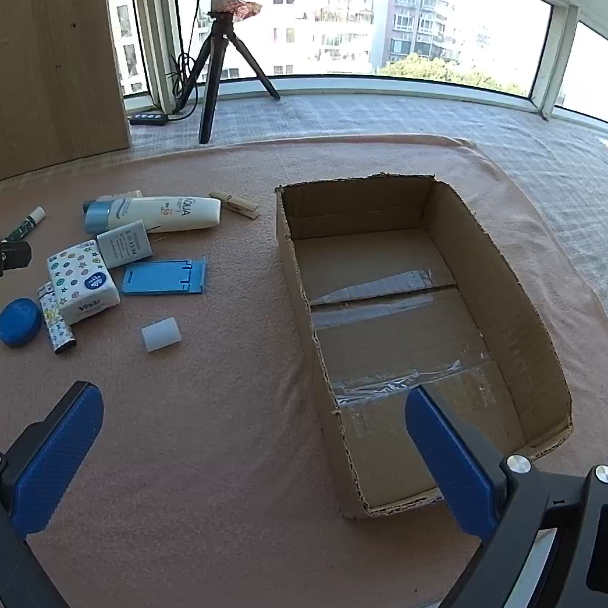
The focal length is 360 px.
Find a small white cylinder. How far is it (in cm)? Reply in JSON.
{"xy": [162, 334], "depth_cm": 27.6}
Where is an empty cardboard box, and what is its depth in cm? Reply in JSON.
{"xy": [537, 320], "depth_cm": 20.5}
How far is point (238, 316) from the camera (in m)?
0.30
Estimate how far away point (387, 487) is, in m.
0.20
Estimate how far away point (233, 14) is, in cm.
40.9
